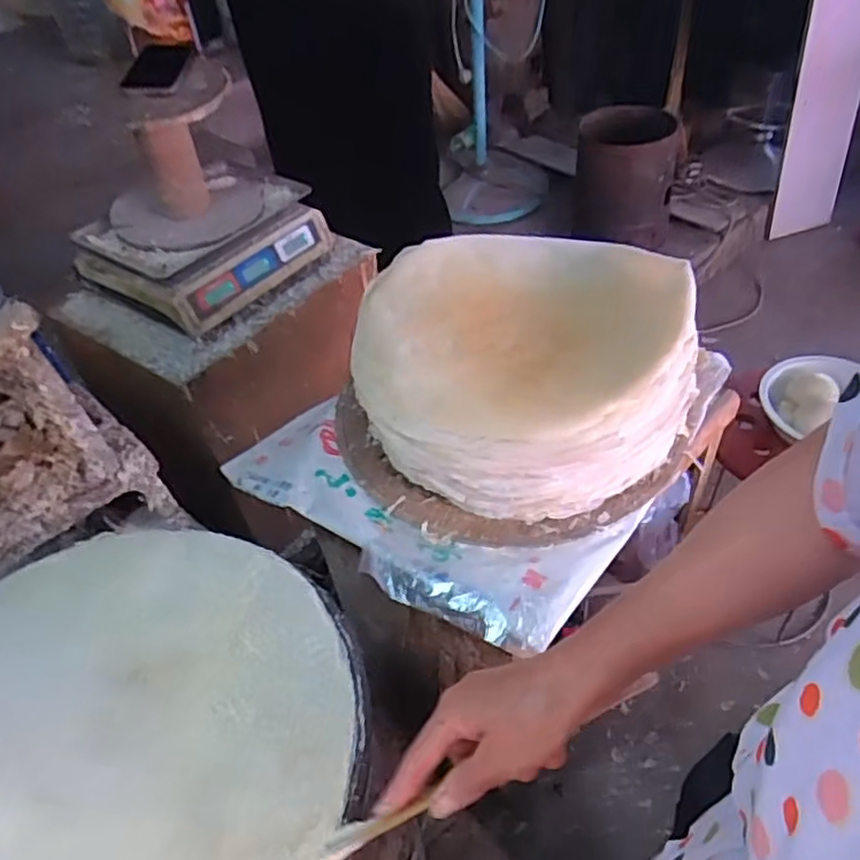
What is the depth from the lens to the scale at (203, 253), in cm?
116.8
